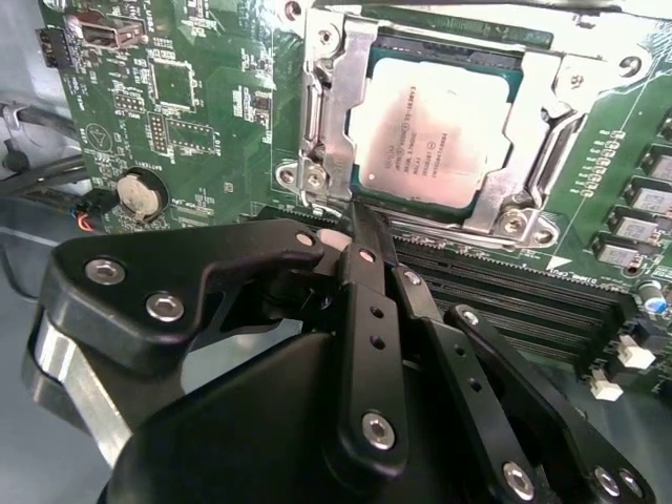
Let me know the depth of the spot at pixel column 111, row 124. [centimeters]
Answer:
16.8 cm.
Tell me how far into the scene the cpu at column 441, row 131 sits, measured from the camera. [centimeters]
Answer:
12.6 cm.
Estimate how far the cpu at column 441, row 131 lies from the spot at pixel column 141, row 207 in the physical scene. [centimeters]
Answer:
13.2 cm.
